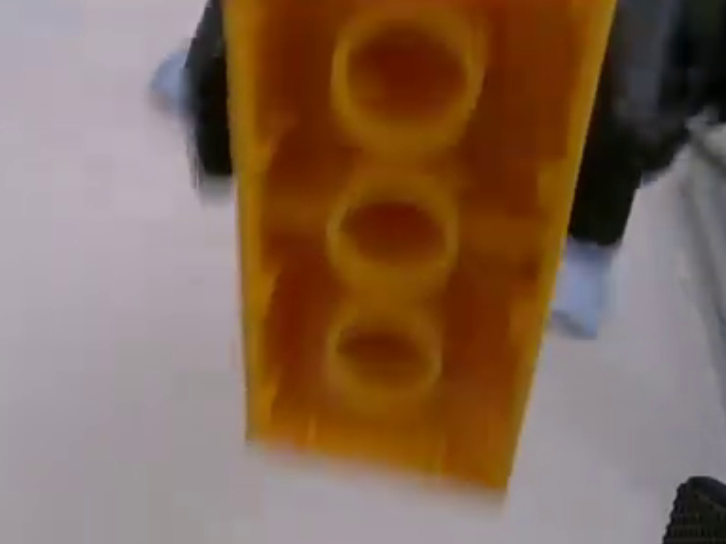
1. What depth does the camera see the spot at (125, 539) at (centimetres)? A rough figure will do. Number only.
28
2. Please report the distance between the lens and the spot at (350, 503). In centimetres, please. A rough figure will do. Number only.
35
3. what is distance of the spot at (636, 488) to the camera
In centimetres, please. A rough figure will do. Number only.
45
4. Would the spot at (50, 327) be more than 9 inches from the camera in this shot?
Yes.
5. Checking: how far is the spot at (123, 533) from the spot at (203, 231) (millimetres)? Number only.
203
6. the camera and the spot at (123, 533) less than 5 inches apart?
No.
